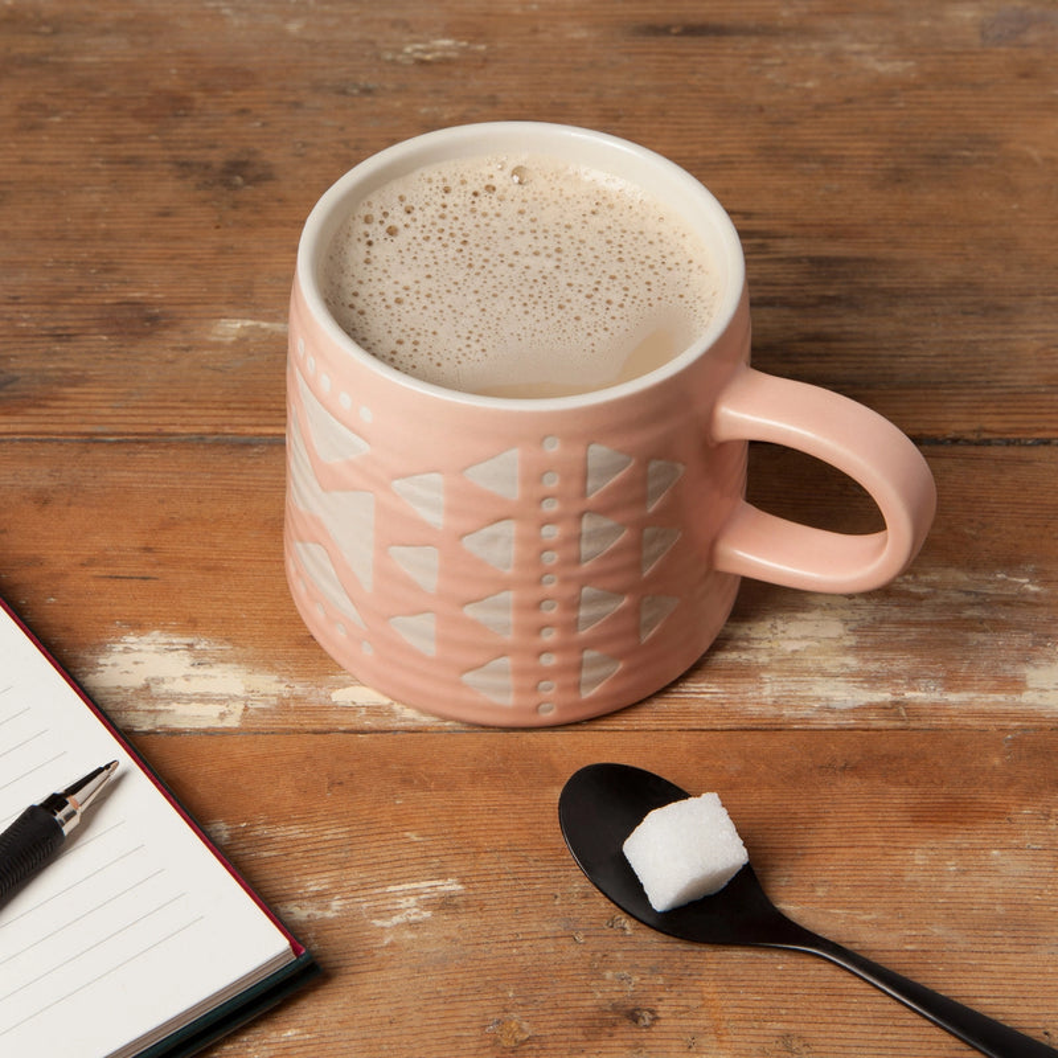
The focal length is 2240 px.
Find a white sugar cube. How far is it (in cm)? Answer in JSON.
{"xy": [685, 851], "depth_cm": 42.9}
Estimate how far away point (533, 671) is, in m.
0.455
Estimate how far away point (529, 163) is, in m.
0.477
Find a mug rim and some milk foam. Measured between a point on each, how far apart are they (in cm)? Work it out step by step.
Mug rim: pixel (483, 144), depth ≈ 47.4 cm
Milk foam: pixel (519, 277), depth ≈ 45.8 cm
Difference in the image plane ≈ 3.1 cm
Depth difference = 47.4 - 45.8 = 1.6 cm
Straight-line distance = sqrt(difference in the image plane^2 + depth difference^2) = sqrt(3.1^2 + 1.6^2) = 3.5 cm
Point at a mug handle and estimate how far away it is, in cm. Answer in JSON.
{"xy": [844, 452], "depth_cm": 42.3}
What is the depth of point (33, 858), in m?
0.429
